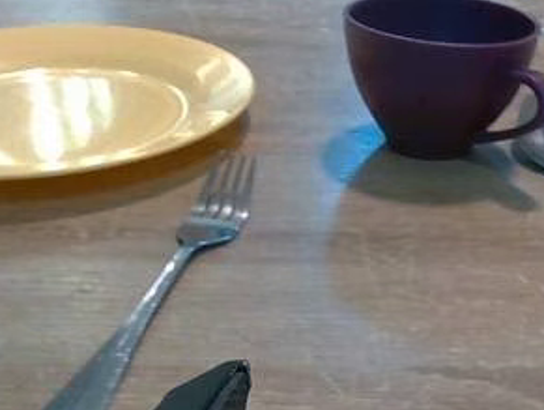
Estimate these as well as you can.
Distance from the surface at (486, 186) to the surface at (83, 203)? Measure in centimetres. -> 18
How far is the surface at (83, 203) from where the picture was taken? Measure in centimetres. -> 34
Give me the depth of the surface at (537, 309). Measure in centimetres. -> 27
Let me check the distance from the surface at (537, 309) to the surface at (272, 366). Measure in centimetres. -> 10
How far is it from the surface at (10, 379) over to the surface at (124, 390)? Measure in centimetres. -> 4
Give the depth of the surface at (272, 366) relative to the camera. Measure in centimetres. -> 24
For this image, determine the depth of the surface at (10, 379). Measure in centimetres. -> 24
